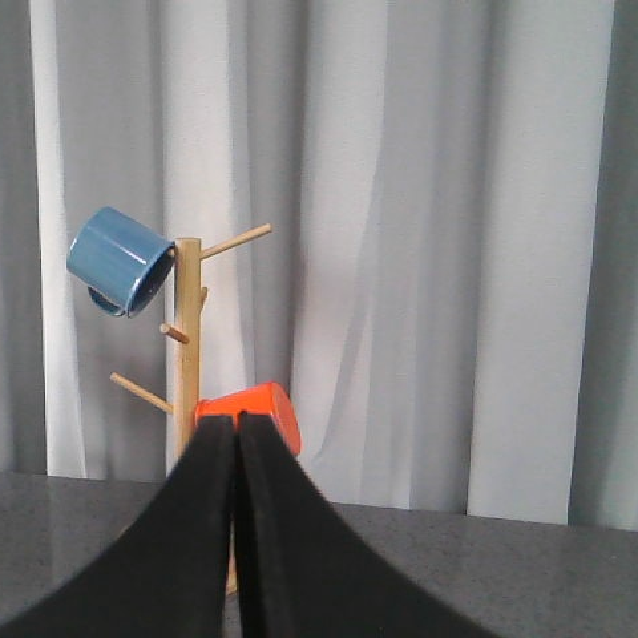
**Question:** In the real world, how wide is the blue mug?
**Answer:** 8.1 cm.

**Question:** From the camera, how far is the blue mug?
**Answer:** 53.8 cm.

